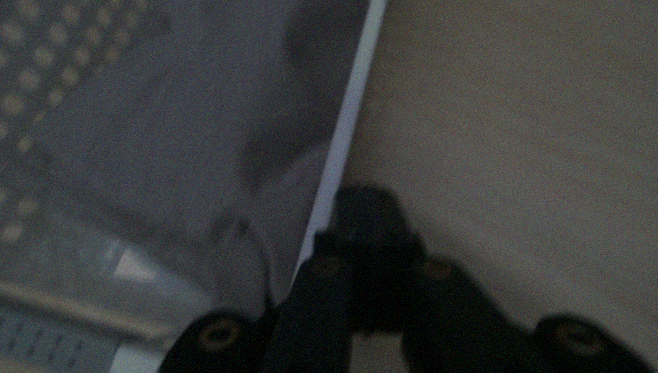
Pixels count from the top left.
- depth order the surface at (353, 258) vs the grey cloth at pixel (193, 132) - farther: the grey cloth at pixel (193, 132)
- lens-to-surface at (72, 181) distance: 18.4 centimeters
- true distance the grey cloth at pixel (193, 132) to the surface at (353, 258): 13.9 centimeters
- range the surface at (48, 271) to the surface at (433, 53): 25.0 centimeters
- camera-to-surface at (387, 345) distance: 15.3 centimeters
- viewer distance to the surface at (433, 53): 20.1 centimeters
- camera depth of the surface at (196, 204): 17.3 centimeters
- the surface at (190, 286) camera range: 17.2 centimeters
